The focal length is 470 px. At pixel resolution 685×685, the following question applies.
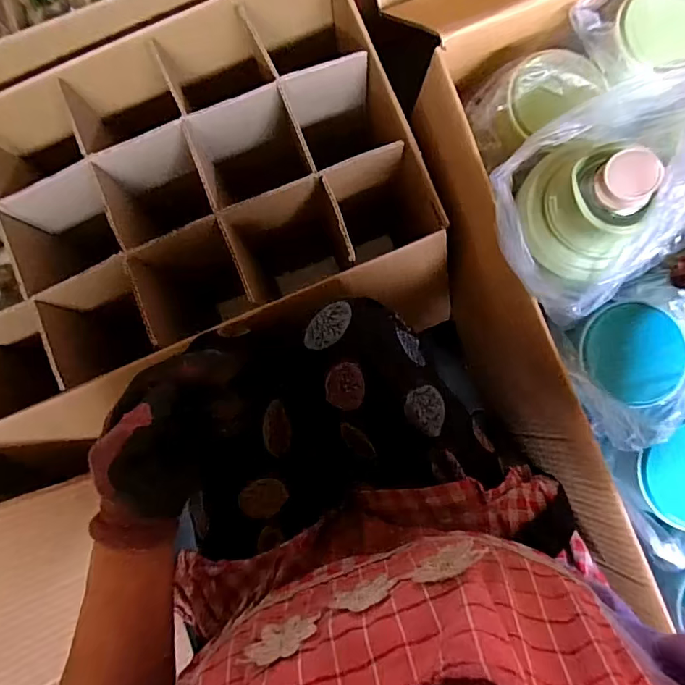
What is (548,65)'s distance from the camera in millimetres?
457

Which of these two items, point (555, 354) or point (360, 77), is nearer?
point (555, 354)

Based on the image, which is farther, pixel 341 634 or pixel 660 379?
pixel 660 379

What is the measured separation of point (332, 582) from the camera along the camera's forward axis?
29.8cm

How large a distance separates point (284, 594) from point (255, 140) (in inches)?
19.35

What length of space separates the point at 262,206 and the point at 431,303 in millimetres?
230

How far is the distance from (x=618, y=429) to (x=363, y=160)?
1.237 ft

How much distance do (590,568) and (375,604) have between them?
26.1cm

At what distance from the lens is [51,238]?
0.607 metres

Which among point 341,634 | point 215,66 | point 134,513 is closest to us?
point 341,634

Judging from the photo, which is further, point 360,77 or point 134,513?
point 360,77

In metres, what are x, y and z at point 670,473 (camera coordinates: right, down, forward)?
(0.344, 0.138, 0.494)

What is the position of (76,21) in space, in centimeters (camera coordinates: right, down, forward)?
(-33.4, -40.2, 60.1)

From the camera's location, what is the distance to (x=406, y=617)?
0.230 m

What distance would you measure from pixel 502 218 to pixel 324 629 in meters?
0.356

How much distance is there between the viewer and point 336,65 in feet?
1.830

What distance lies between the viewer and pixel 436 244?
0.521 m

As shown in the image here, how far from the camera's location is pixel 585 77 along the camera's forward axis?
46.0cm

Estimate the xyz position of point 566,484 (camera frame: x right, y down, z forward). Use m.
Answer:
(0.233, 0.148, 0.490)

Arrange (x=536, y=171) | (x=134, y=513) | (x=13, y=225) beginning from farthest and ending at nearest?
1. (x=13, y=225)
2. (x=536, y=171)
3. (x=134, y=513)

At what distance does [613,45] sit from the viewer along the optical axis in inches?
18.25

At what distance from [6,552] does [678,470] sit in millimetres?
709

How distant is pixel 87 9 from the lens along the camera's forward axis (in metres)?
0.595
